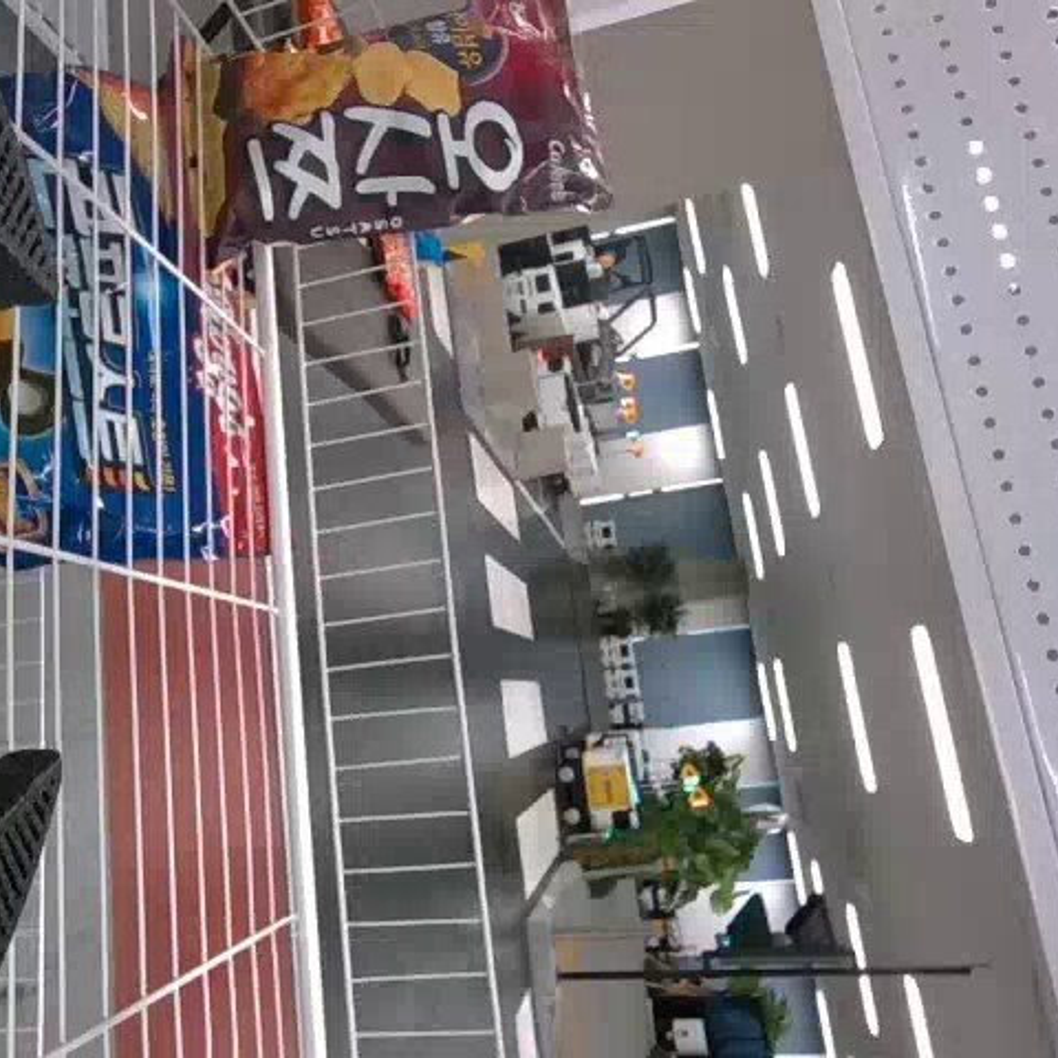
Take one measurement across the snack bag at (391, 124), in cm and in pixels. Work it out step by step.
Actual size ≈ 22.5 cm
Edge pixels: (196, 149), (587, 99)
Apparent size = √((587 - 196)² + (149 - 99)²) = 394 px
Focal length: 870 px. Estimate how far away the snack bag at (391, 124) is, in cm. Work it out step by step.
Distance from the camera = focal length · actual size / apparent size = 870 · 22.5 / 394 = 49.7 cm
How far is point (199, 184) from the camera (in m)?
0.478
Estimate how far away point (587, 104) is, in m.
0.508
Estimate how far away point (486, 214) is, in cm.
49.0
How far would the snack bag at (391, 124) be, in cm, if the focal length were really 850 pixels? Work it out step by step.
Distance from the camera = focal length · actual size / apparent size = 850 · 22.5 / 394 = 48.5 cm
